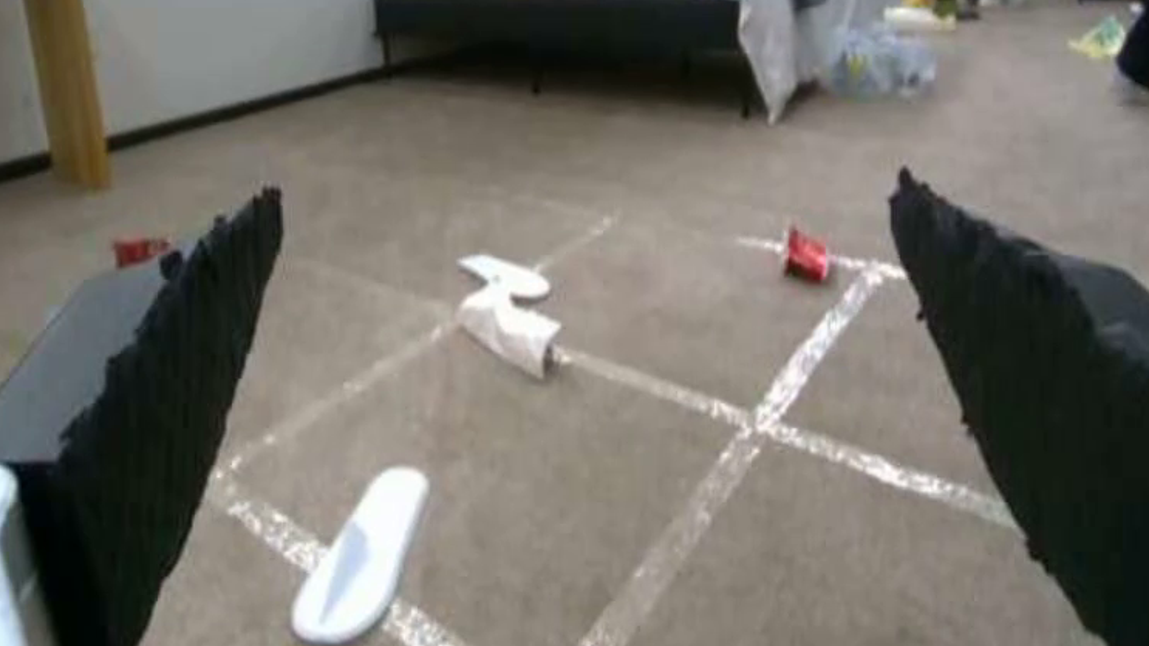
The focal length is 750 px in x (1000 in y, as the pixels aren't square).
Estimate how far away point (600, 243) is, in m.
1.780
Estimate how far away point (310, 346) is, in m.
1.416
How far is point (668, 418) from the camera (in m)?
1.142
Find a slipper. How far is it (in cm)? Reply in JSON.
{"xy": [345, 594], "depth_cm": 86.1}
